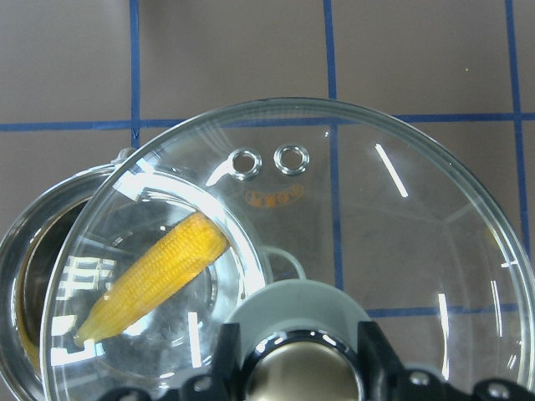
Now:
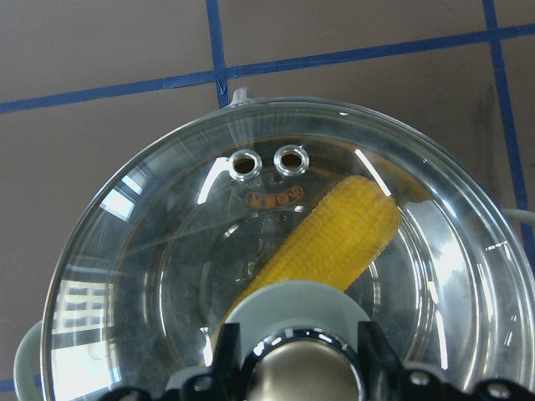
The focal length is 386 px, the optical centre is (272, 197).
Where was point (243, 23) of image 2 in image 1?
[156, 89]
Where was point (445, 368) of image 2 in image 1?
hidden
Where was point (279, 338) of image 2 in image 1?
moved
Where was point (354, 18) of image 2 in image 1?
[235, 96]
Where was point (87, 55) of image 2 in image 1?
[40, 98]
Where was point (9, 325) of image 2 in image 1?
out of view
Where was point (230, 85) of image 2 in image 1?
[141, 133]
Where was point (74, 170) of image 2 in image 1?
[21, 180]
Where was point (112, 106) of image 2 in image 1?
[54, 137]
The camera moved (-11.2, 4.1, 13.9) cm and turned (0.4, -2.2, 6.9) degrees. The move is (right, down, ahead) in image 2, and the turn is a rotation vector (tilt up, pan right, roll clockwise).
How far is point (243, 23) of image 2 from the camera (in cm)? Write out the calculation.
Match in image 1: (156, 89)
Lens distortion: small
Corrected for the turn = (156, 89) rotated by (-0.4, 2.2, -6.9) degrees = (160, 107)
Disparity in y = 107 - 23 = 84 px
Pixels from centre = 107 - 197 = -90 px
Depth = (focal length × move down - pixels from centre × move ahead) / disparity = (386 × 4.1 - (-90) × 13.9) / 84 = (1582.6 - (-1251)) / 84 = 2833.6 / 84 = 33.7 cm
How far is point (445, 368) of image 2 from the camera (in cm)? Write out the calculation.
Match in image 1: hidden, so can't triangulate
Depth ≈ 23.1 cm
